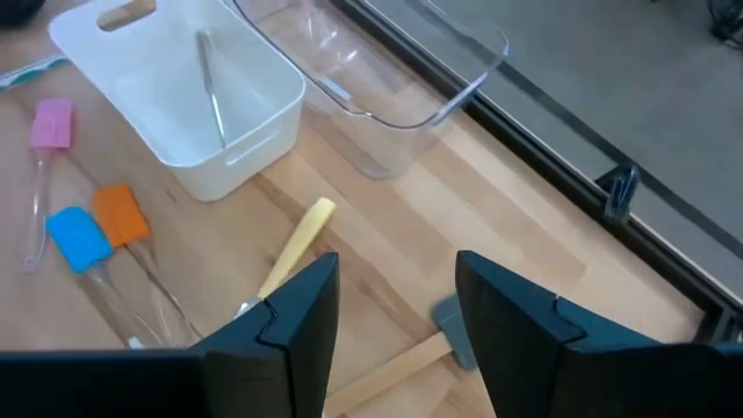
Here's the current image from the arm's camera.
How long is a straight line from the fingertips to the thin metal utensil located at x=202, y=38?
Roughly 41.8 cm.
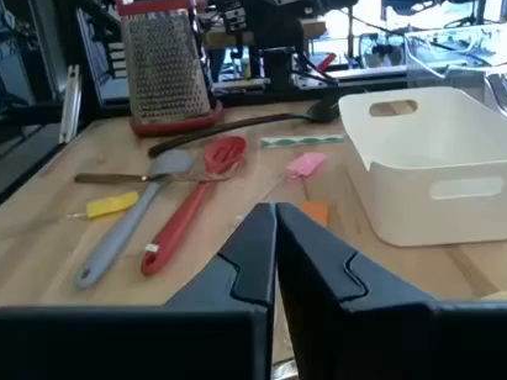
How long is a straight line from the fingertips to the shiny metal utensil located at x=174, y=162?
Roughly 43.4 cm.
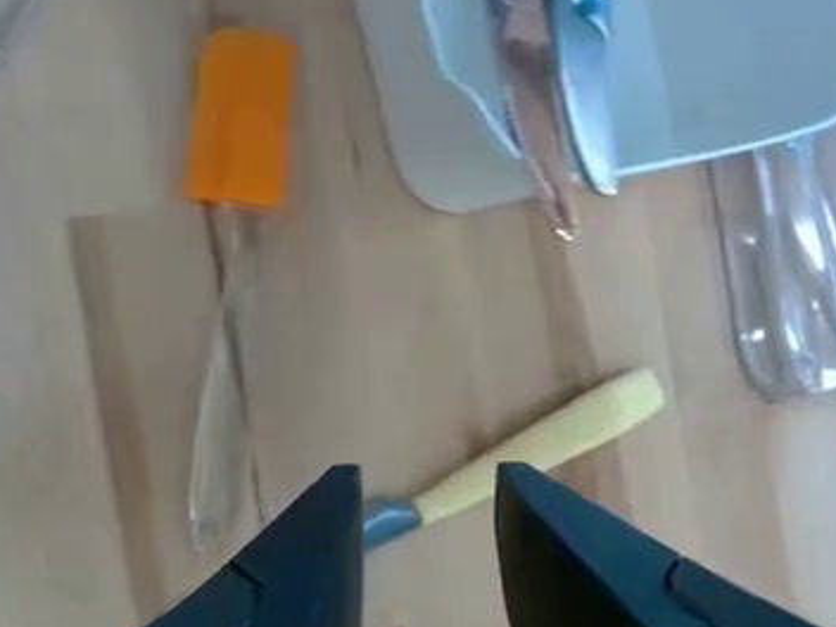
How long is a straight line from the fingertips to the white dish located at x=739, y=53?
Roughly 24.7 cm.
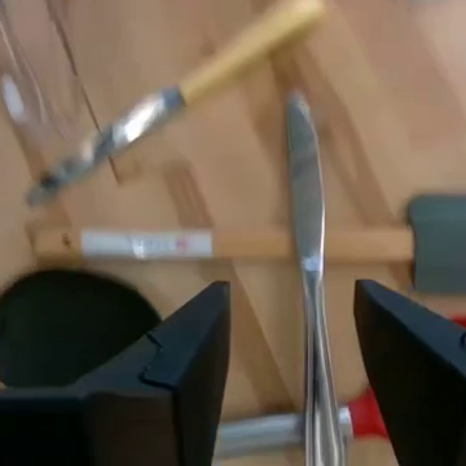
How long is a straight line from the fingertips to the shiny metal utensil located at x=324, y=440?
Roughly 15.6 cm.
